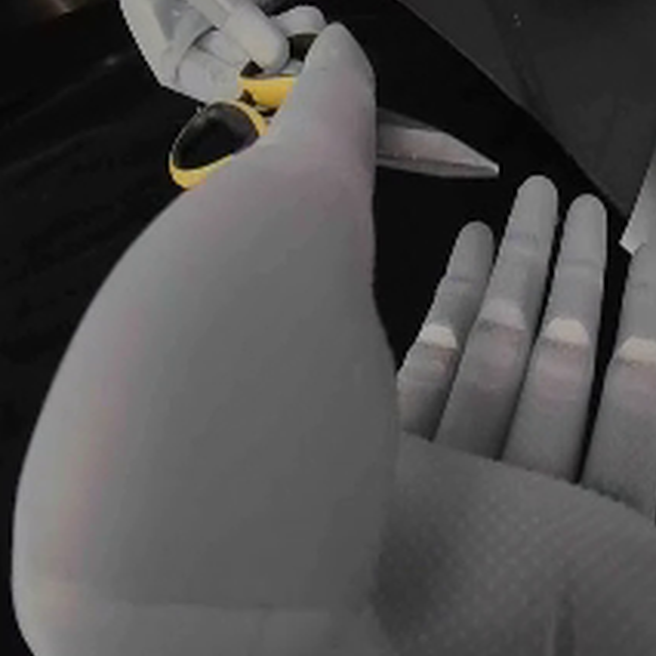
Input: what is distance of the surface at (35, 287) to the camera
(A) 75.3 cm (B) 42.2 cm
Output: (A)
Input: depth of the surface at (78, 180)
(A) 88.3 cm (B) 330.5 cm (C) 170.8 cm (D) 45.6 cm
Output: (A)
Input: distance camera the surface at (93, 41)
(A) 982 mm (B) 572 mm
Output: (A)
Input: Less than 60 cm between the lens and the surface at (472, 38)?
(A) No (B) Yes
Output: (B)
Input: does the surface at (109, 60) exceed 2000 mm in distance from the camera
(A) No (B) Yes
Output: (A)
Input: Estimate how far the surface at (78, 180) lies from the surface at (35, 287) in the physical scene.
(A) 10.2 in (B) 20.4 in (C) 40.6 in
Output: (A)
